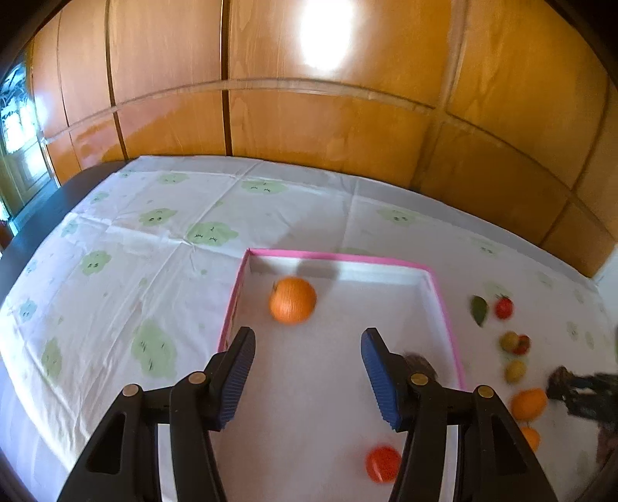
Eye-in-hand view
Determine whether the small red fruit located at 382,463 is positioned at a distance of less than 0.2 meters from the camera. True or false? true
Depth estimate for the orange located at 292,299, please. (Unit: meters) Maybe 0.185 meters.
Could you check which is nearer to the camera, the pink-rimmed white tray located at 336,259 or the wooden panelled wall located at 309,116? the pink-rimmed white tray
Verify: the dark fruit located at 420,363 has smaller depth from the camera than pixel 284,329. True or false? true
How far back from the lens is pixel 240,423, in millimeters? Pixel 240,423 sits about 144 millimeters away.
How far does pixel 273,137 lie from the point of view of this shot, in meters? 0.401 meters.
